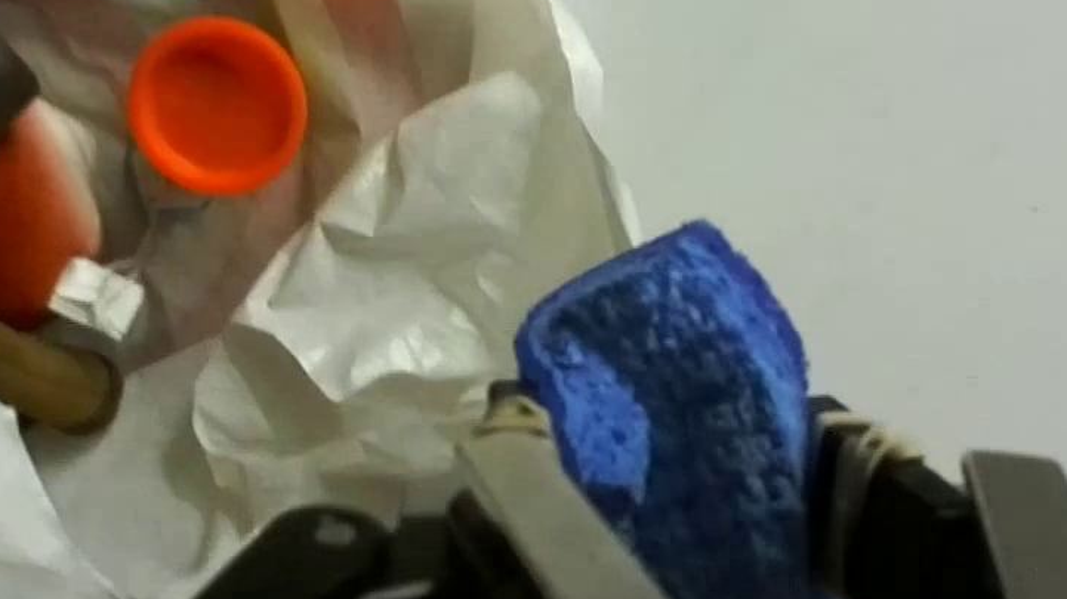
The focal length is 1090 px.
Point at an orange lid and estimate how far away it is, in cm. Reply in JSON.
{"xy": [215, 90], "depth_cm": 31.8}
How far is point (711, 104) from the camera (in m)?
0.377
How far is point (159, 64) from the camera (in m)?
0.308
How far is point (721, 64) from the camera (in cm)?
37.2
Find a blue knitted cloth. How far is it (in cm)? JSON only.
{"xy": [656, 349], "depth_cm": 15.4}
